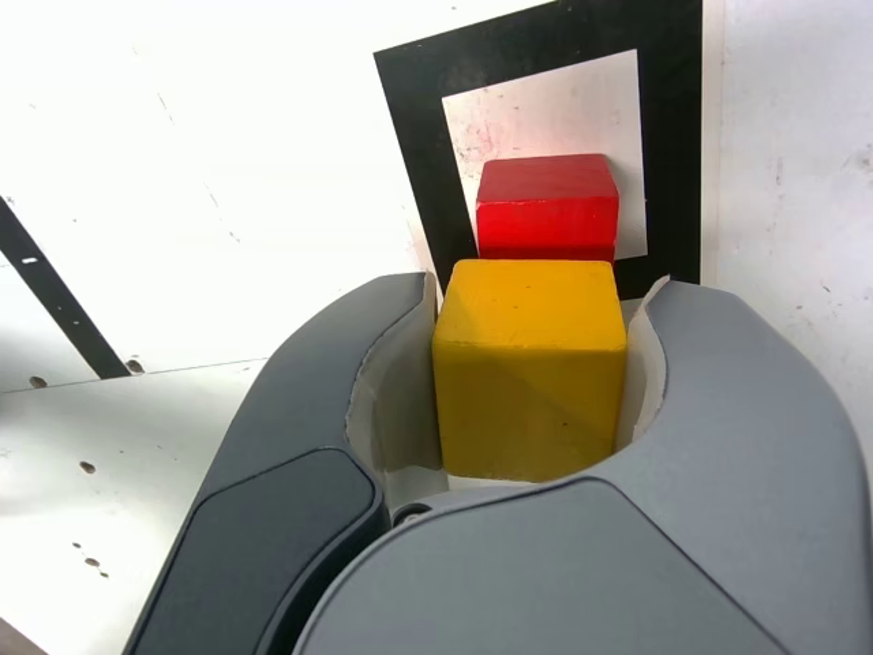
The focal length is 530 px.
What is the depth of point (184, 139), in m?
0.195
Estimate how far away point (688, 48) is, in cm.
15.8
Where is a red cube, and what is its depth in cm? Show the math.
Position in the image: (546, 205)
Edge pixels: (476, 205), (620, 208)
Span in the image = sqrt((620 - 476)^2 + (208 - 205)^2) = 144 px
Real span: about 4.0 cm
Depth = focal length * real span / span in the image = 530 * 4.0 / 144 = 14.7 cm
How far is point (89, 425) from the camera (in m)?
0.298
